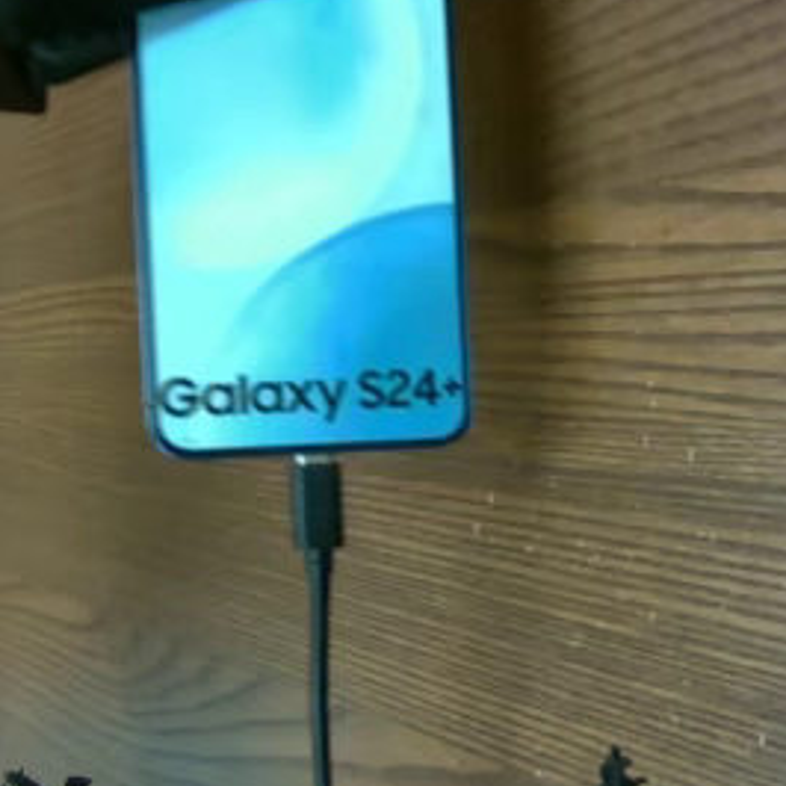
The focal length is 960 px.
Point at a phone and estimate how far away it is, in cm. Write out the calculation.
Pixel: (296, 116)
Edges: (139, 214), (457, 197)
Apparent span = √((457 − 139)² + (214 − 197)²) = 318 px
Real span ≈ 7.3 cm
Depth = focal length × real span / apparent span = 960 × 7.3 / 318 = 22.0 cm
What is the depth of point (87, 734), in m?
0.479
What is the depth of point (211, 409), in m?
0.216
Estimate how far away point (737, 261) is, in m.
0.227
